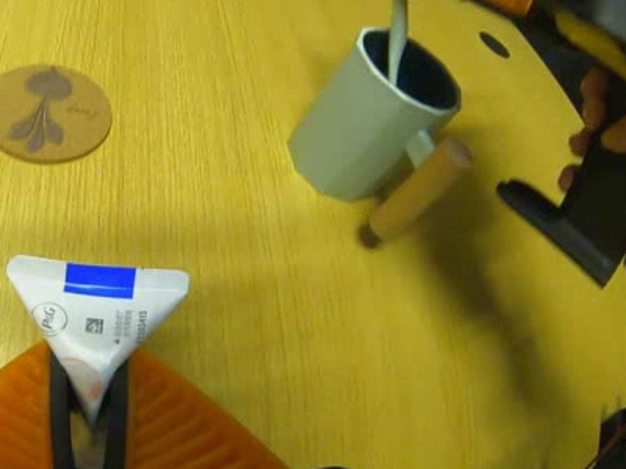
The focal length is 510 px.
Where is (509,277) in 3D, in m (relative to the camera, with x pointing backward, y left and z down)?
(-0.391, -0.166, 0.045)

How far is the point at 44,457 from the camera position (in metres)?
0.086

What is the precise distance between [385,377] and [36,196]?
0.760ft

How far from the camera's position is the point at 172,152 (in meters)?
0.286

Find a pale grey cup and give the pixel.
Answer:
(362, 118)

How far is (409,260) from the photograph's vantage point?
340 mm

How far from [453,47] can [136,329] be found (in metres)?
0.556

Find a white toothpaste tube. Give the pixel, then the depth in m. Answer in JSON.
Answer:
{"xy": [99, 311], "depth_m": 0.124}

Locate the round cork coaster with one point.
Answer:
(46,113)

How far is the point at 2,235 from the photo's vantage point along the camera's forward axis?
212 mm

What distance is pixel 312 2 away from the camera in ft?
1.499

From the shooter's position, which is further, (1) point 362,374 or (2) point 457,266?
(2) point 457,266

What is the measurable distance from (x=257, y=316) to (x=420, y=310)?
4.64 inches

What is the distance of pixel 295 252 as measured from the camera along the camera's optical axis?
0.296m

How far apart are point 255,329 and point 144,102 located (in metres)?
0.174

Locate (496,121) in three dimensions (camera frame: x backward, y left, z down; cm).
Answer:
(-51.0, -20.9, -12.2)

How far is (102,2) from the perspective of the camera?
32.7 centimetres

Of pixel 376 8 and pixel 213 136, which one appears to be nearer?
pixel 213 136

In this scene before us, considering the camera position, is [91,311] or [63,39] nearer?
[91,311]

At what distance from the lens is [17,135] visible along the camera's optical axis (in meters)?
0.236
